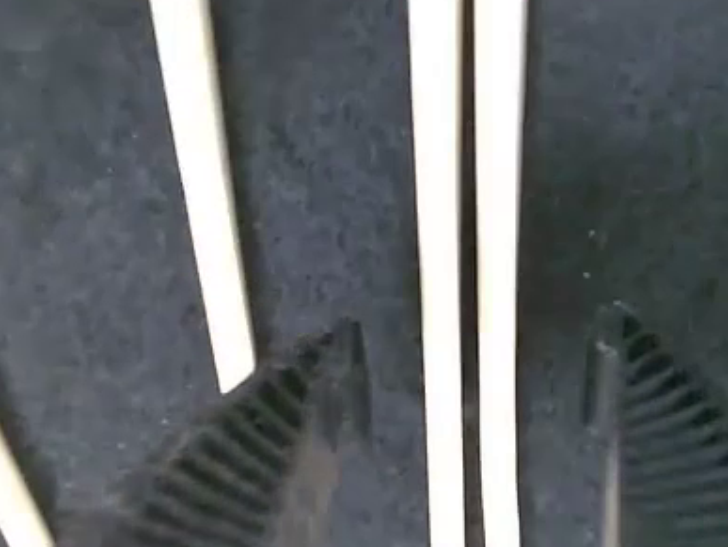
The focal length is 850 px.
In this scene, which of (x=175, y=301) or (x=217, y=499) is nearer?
(x=217, y=499)

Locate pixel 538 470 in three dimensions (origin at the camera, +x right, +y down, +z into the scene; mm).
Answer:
(30, 33, 144)

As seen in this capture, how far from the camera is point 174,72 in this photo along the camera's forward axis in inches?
4.85

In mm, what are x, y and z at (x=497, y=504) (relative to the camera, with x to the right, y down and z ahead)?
(23, 39, 147)

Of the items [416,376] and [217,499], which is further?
[416,376]

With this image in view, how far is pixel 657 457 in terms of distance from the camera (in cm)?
9.8

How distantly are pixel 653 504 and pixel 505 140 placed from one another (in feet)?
0.187

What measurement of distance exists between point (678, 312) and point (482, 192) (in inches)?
1.48

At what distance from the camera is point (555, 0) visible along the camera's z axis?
0.390 feet

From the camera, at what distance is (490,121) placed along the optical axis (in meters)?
0.125

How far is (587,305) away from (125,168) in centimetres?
7.5

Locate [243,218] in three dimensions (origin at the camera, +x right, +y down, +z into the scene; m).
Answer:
(-0.019, -0.009, 0.133)

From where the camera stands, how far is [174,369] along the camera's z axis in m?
0.143

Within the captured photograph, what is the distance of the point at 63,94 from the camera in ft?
0.423

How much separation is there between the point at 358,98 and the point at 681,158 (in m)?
0.050

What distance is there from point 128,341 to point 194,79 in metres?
0.045

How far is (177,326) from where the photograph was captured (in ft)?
0.459

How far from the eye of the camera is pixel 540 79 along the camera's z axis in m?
0.123

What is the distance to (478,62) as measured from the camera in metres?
0.122

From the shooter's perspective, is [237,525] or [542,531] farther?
[542,531]

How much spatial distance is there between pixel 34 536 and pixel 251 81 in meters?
0.087
